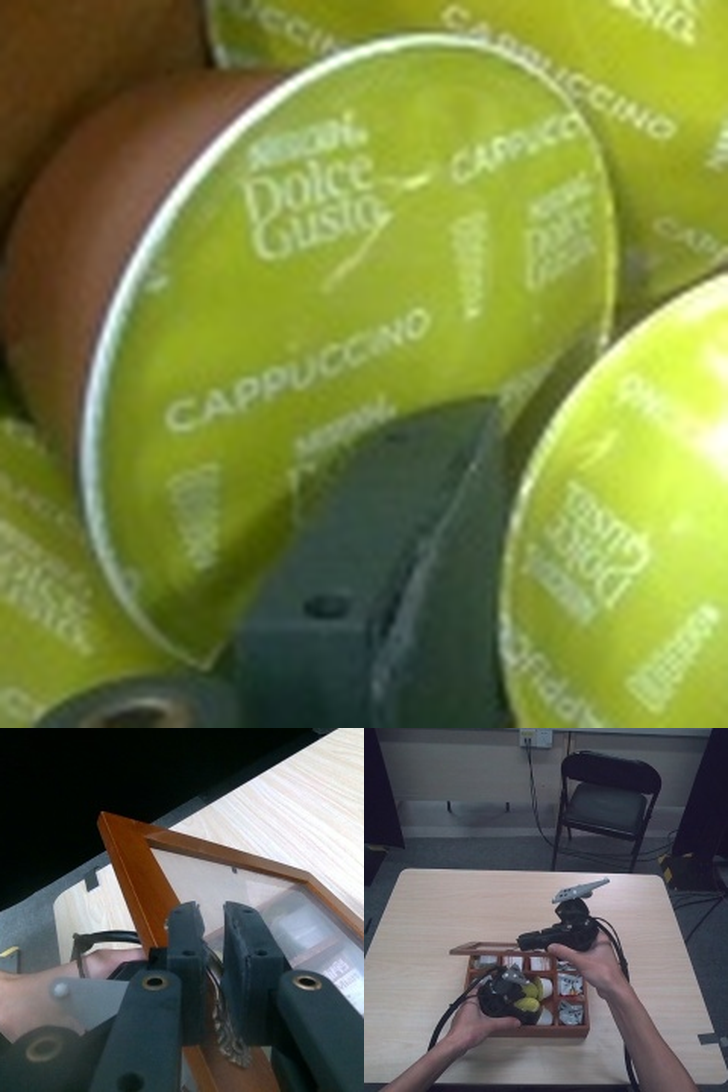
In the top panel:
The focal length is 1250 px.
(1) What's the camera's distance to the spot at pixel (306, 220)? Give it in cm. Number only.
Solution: 9.0
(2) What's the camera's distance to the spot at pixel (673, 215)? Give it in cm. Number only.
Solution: 11.6
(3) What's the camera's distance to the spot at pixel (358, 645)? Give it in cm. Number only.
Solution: 6.8
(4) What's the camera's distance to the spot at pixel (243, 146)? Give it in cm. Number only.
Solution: 8.6
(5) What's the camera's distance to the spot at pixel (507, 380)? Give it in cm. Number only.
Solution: 10.9
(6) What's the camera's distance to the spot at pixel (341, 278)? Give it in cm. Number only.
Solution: 9.3
